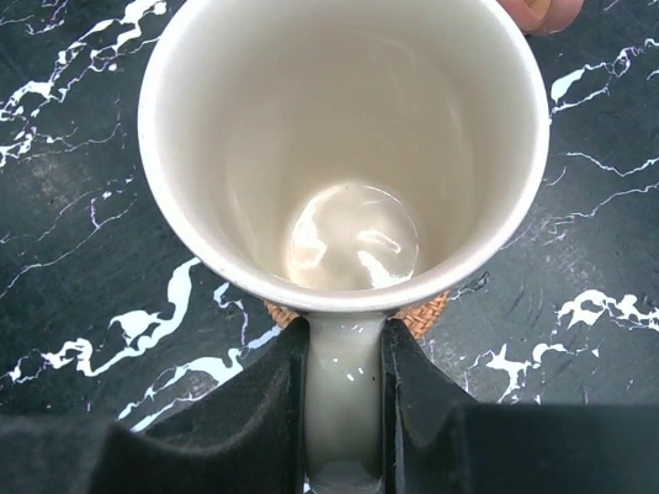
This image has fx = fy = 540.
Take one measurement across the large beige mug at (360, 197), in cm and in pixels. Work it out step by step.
Actual span ≈ 8.1 cm
Endpoints: (219, 274), (545, 97)
Span in pixels = √((545 - 219)² + (274 - 97)²) = 371 px
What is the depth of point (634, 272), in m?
0.276
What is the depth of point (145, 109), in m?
0.117
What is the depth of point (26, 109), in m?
0.282
